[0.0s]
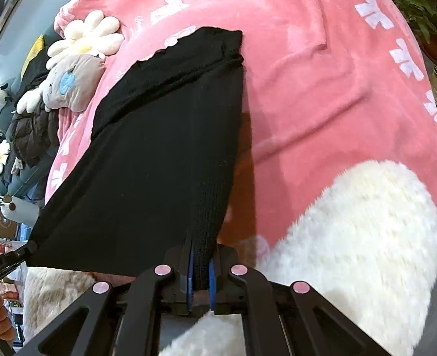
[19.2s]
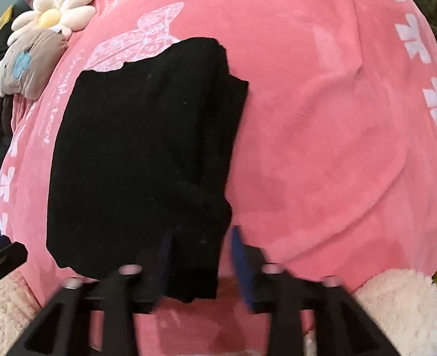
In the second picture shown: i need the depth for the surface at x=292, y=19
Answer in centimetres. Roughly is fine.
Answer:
25 cm
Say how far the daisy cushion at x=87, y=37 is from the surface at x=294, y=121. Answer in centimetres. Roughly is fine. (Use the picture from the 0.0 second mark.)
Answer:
127 cm
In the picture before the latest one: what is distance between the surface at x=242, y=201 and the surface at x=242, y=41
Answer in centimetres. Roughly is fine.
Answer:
34 cm
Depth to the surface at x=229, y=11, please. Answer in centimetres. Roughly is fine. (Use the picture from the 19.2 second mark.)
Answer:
27 cm
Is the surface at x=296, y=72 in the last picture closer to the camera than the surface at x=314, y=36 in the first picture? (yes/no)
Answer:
Yes
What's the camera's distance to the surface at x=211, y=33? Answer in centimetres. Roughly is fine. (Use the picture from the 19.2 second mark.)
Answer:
25 cm
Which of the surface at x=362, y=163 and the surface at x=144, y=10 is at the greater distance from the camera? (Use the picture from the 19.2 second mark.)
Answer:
The surface at x=144, y=10
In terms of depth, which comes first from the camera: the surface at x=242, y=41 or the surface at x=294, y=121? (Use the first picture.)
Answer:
The surface at x=294, y=121
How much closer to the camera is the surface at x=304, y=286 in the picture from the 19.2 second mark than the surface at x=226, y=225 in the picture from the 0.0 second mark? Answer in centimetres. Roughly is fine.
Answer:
18 cm
